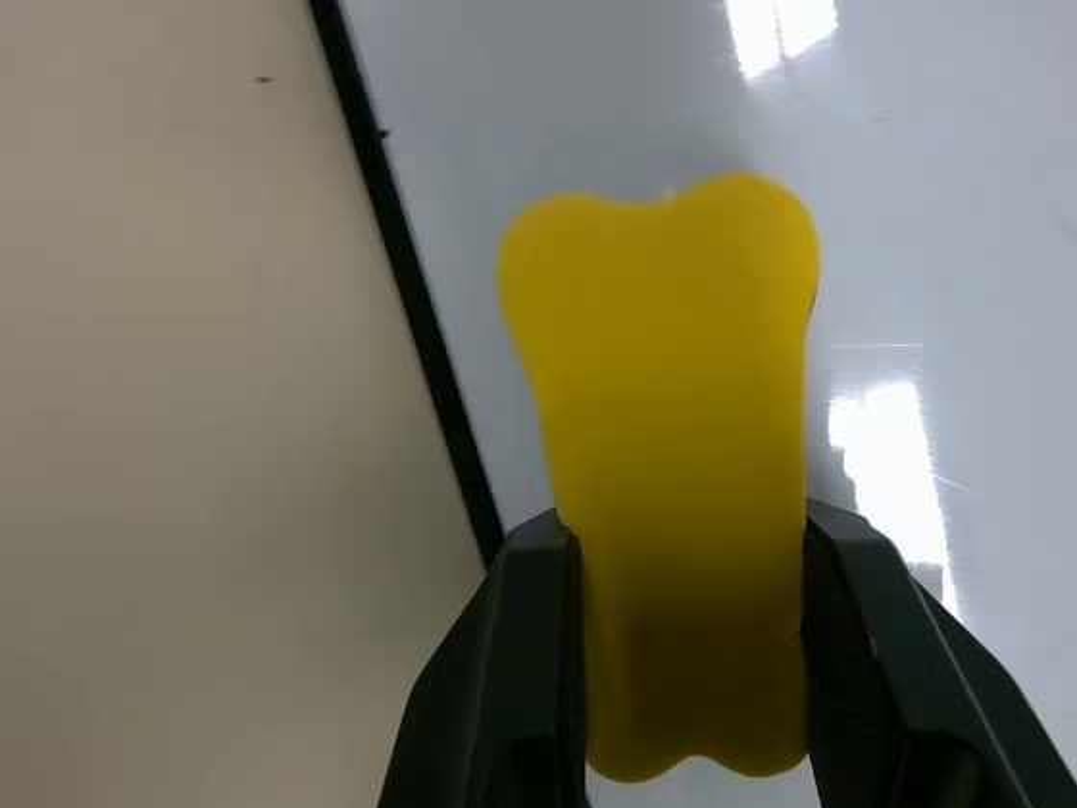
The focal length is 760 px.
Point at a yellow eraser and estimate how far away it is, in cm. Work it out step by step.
Position in the image: (660, 312)
Opposite edges: (655, 202), (680, 759)
Apparent span = sqrt((680 - 655)^2 + (759 - 202)^2) = 558 px
Actual span ≈ 5.9 cm
Depth = focal length * actual span / apparent span = 760 * 5.9 / 558 = 8.0 cm
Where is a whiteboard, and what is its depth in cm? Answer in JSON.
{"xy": [1006, 164], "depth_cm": 9.6}
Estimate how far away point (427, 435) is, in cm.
10.8
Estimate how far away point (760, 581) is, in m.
0.08
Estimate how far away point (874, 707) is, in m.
0.06
